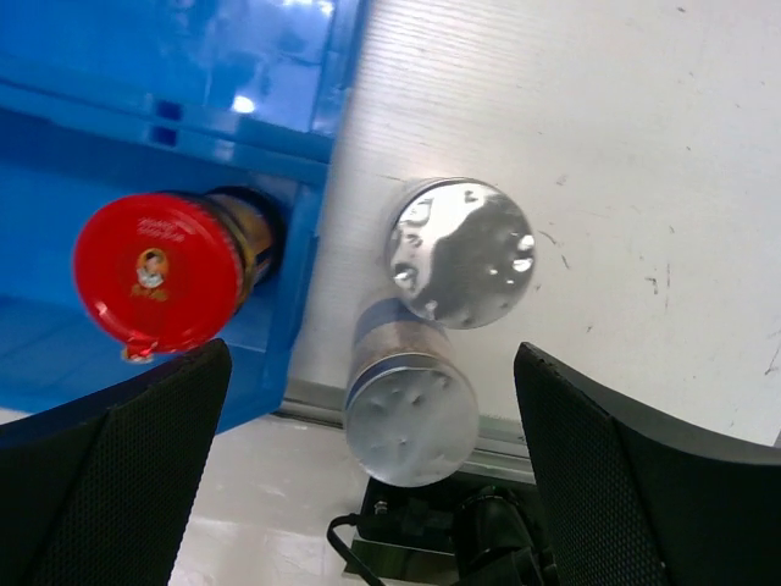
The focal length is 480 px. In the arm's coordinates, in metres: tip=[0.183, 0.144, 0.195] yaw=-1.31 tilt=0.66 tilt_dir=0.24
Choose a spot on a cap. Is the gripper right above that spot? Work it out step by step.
Cap: at (159, 269)
Where the gripper would land: (377, 262)
Error right in the picture ≈ -0.085 m
Error up in the picture ≈ 0.019 m
Picture right, in the arm's axes = (cos(yaw), sin(yaw)) = (cos(-1.31), sin(-1.31)) = (0.258, -0.966)
Picture up, in the arm's axes = (-sin(yaw), cos(yaw)) = (0.966, 0.258)
Move = error right * picture right + error up * picture up = -0.085 * (0.258, -0.966) + 0.019 * (0.966, 0.258) = (-0.004, 0.087) m
Target = tip + move = (0.183, 0.144) + (-0.004, 0.087) = (0.179, 0.231) m
Distance to move = sqrt((-0.004)^2 + 0.087^2) = 0.087 m
Lined up (within 0.02 m)? 0.087 >= 0.02, so no
